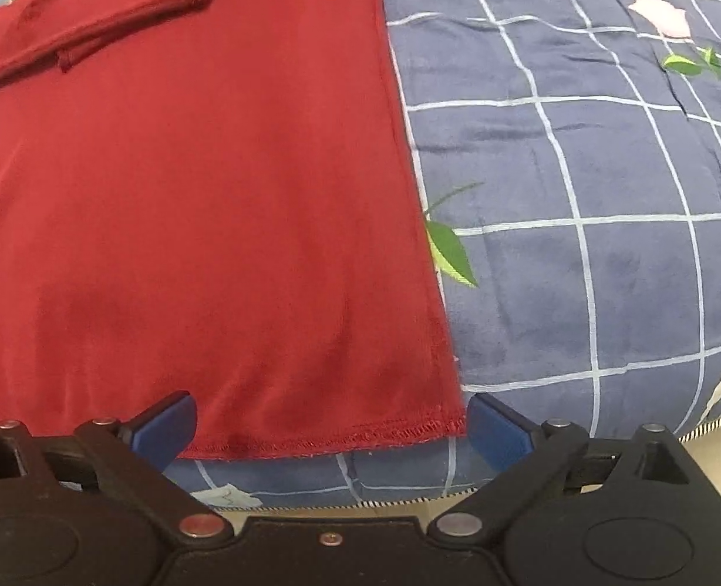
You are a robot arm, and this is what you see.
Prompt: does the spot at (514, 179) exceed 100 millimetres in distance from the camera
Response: yes

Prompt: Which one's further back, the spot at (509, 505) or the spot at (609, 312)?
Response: the spot at (609, 312)

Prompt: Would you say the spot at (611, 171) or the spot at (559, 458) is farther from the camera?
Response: the spot at (611, 171)

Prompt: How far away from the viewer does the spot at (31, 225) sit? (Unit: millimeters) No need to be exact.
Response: 218 millimetres

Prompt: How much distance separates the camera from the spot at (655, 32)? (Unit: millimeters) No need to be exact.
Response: 210 millimetres

